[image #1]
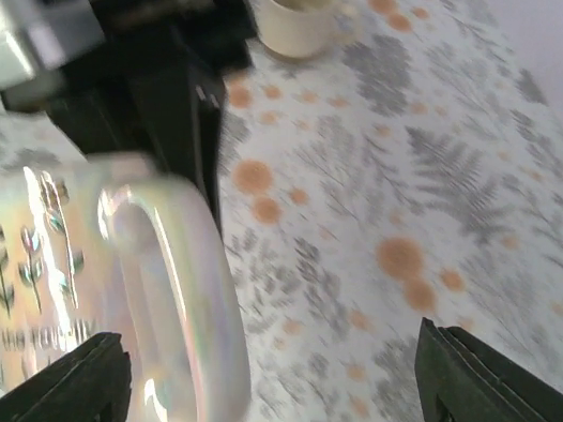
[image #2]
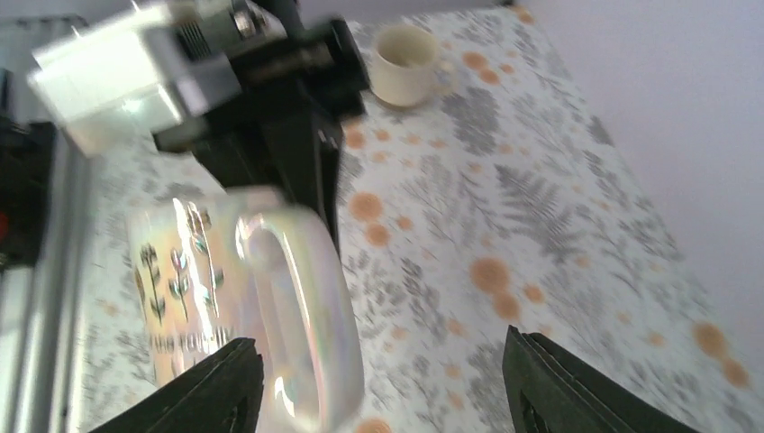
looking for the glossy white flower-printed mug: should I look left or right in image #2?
left
